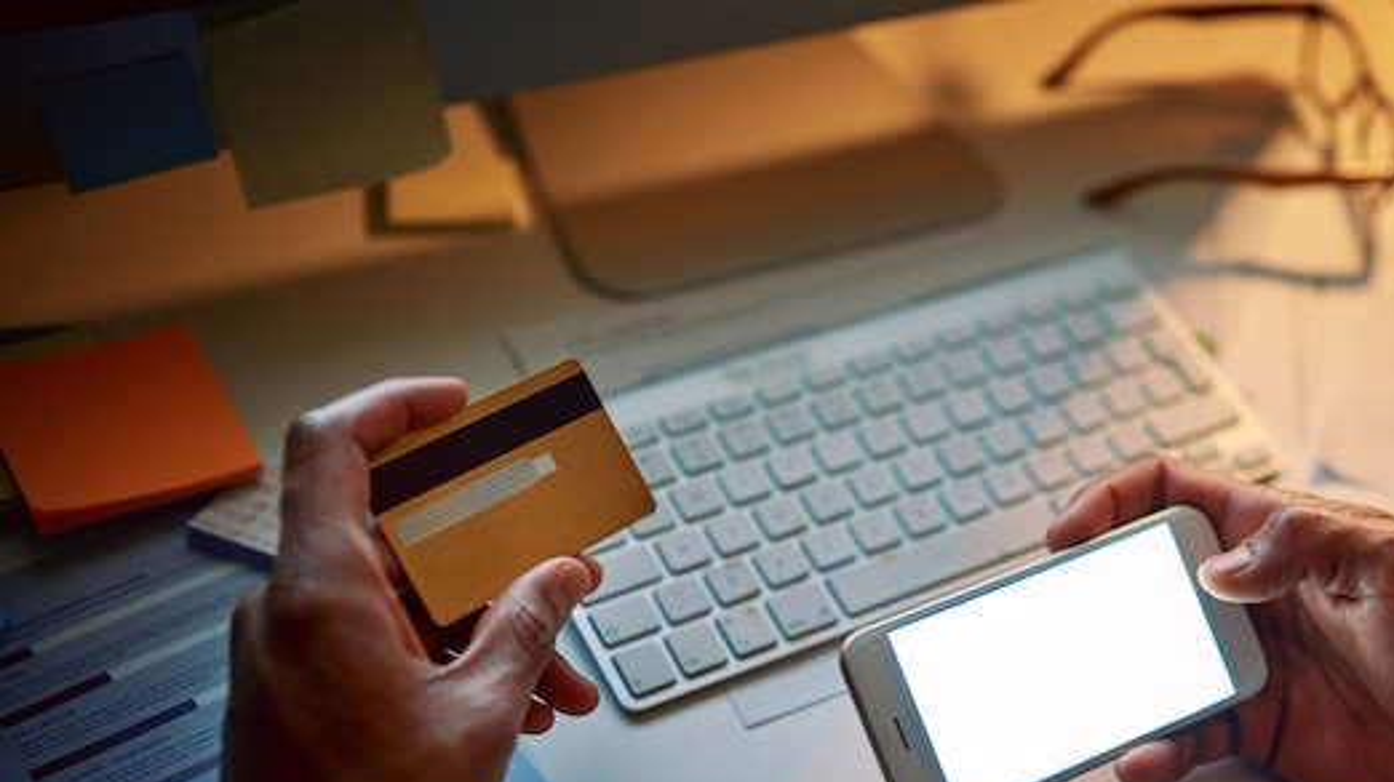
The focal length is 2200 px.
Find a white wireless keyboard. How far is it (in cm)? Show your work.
Location: (890, 465)
Endpoints: (575, 620), (1189, 337)
Apparent span = sqrt((1189 - 575)^2 + (620 - 337)^2) = 676 px
Real span: about 26.9 cm
Distance = focal length * real span / apparent span = 2200 * 26.9 / 676 = 87.5 cm
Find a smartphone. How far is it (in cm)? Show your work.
Location: (1050, 668)
Endpoints: (874, 743), (1243, 609)
Apparent span = sqrt((1243 - 874)^2 + (743 - 609)^2) = 393 px
Real span: about 14.0 cm
Distance = focal length * real span / apparent span = 2200 * 14.0 / 393 = 78.4 cm
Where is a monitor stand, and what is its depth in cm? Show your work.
Location: (743, 164)
Endpoints: (530, 174), (973, 153)
Apparent span = sqrt((973 - 530)^2 + (174 - 153)^2) = 443 px
Real span: about 19.9 cm
Distance = focal length * real span / apparent span = 2200 * 19.9 / 443 = 98.8 cm
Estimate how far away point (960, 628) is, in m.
0.775
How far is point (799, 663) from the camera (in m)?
0.825
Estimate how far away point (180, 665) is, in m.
0.795
